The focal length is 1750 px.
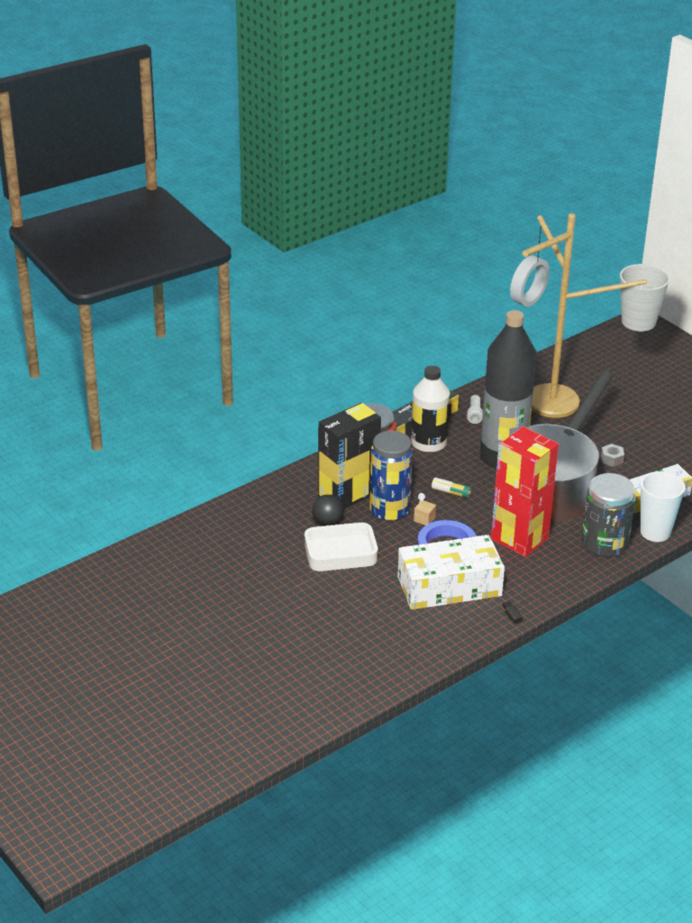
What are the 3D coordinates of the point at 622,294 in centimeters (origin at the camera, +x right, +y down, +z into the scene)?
(51.8, -31.3, 327.8)

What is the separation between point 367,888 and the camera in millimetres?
3333

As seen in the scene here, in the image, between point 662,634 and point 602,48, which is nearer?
point 662,634

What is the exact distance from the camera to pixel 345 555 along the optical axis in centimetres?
300.1

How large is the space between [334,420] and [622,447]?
1.882 feet

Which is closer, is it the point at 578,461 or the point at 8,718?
the point at 8,718

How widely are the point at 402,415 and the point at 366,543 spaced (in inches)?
13.66

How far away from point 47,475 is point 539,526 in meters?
1.70

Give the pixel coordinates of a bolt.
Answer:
[475,410]

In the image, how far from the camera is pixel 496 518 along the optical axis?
304.6cm

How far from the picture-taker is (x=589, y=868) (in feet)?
11.08

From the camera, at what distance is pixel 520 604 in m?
2.94

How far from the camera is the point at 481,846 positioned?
134.55 inches

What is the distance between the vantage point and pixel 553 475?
2.99 m

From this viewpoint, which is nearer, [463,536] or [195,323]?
[463,536]

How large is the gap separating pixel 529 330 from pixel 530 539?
1951 mm

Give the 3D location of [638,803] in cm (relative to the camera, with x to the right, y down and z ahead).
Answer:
(58.7, 68.7, 351.2)

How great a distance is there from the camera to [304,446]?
4.45 m

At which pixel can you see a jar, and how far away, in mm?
(608, 515), 2985 mm
